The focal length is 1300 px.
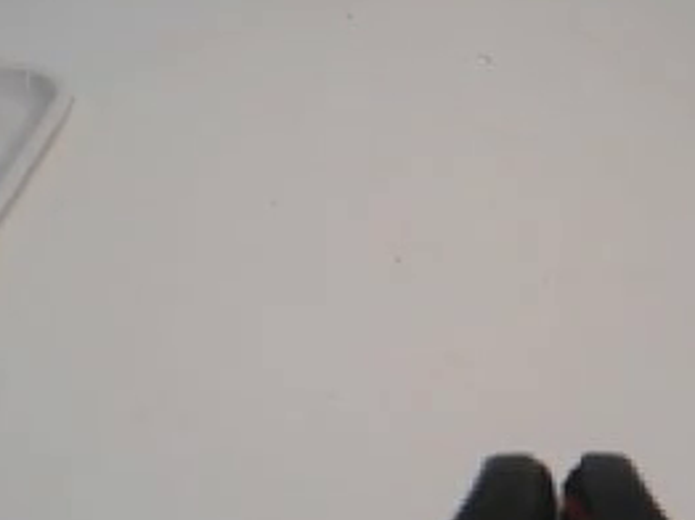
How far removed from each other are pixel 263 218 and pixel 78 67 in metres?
0.153

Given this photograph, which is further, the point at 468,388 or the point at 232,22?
the point at 232,22

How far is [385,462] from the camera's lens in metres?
0.378

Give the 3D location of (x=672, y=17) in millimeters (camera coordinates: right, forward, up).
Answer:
(162, 640, 122)

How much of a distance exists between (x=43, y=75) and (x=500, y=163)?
0.642ft

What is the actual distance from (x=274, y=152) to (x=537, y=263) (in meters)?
0.126

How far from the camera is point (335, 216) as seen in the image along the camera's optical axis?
19.24 inches

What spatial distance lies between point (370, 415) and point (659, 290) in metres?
0.118

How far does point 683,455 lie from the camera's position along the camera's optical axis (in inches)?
14.81

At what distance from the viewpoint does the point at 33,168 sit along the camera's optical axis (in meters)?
0.518

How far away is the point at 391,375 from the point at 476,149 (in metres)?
0.149

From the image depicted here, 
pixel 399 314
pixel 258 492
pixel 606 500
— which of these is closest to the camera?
pixel 606 500

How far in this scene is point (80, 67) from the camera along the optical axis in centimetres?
59.4

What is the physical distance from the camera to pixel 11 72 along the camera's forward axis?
0.574 metres

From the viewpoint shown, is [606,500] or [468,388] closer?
[606,500]

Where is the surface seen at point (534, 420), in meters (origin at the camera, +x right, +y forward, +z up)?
(0.056, 0.391, -0.049)

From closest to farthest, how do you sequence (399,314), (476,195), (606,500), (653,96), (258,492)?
(606,500) < (258,492) < (399,314) < (476,195) < (653,96)

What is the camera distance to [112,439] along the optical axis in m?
0.390

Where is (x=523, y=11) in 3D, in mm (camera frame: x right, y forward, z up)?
(87, 646, 124)

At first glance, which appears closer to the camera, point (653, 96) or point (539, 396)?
point (539, 396)

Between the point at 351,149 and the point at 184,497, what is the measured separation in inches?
7.86

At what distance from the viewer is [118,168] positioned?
521 millimetres

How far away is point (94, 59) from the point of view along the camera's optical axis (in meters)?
0.602
